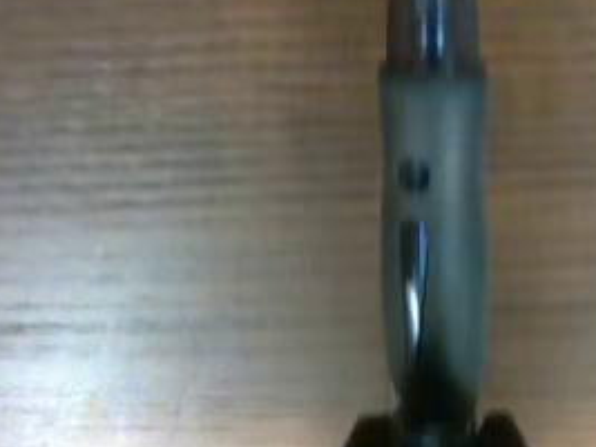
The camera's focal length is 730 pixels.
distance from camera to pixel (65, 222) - 0.101 metres
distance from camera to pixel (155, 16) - 0.085 metres
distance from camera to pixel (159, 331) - 0.107 metres
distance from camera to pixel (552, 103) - 0.079 metres
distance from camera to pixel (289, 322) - 0.102 metres
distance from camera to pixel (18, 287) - 0.108 metres
